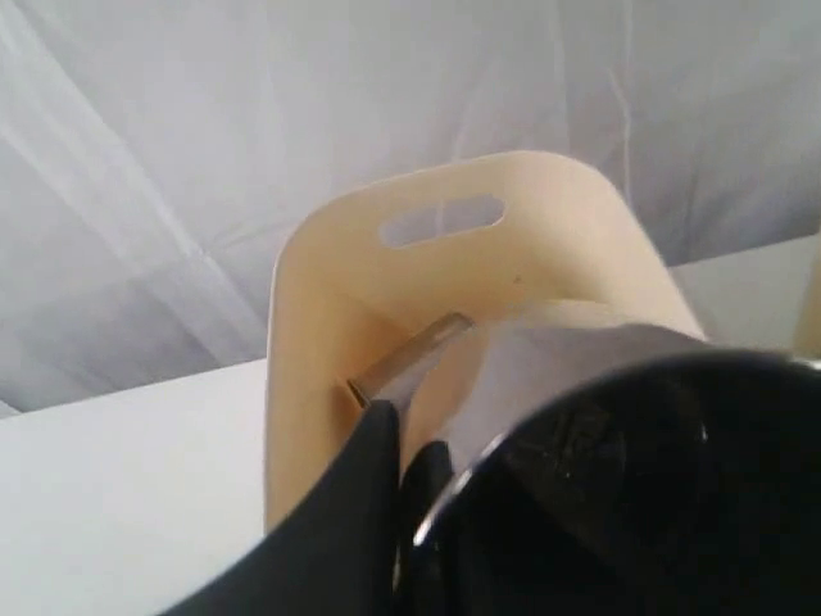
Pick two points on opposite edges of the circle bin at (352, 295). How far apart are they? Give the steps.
Actual span ≈ 18.4 cm
Opposite edges: (268, 378), (633, 217)
Span in the image = √((633 − 268)² + (378 − 217)²) = 399 px
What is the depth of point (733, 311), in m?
0.420
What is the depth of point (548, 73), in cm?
39.5
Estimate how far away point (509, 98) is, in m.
0.405
